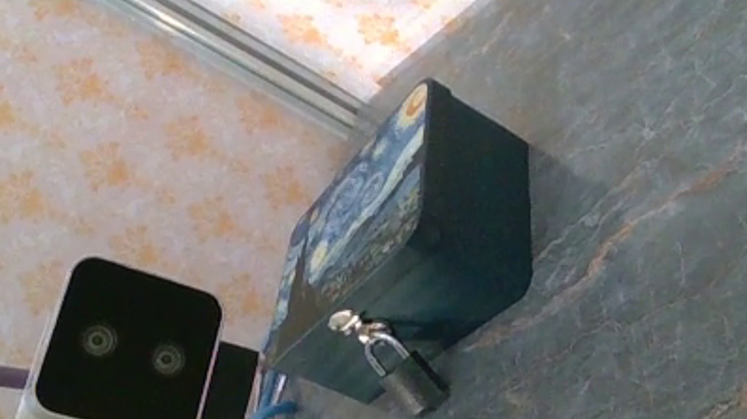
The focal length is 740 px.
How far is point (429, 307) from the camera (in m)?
0.398
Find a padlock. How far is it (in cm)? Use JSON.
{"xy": [414, 386], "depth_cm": 41.1}
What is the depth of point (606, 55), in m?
0.413
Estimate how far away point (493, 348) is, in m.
0.389
